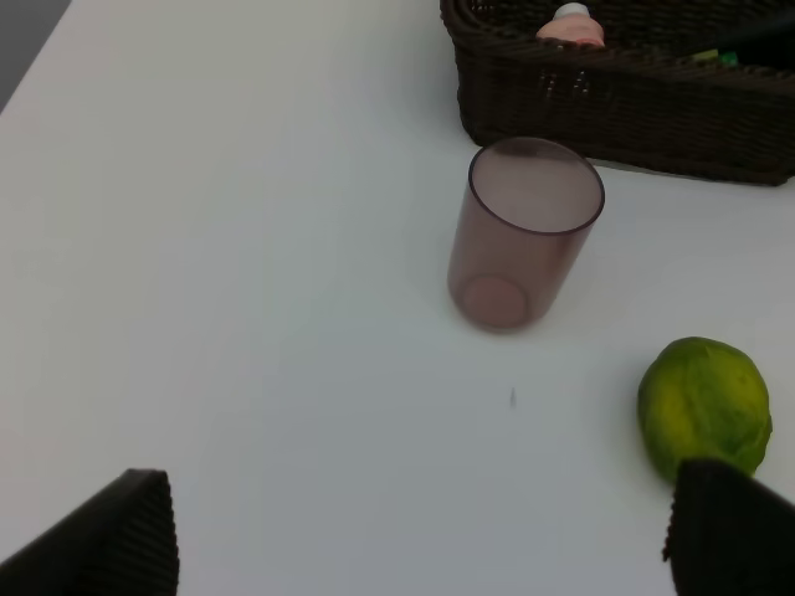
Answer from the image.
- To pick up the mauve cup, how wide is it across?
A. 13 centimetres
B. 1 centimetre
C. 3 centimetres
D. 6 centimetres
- D.
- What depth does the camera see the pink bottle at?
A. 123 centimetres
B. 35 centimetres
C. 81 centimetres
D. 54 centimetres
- D.
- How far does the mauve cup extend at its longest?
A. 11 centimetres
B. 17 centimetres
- A.
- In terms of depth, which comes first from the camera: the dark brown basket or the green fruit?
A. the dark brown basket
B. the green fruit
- B.
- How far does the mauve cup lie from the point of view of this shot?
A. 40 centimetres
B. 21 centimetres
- A.
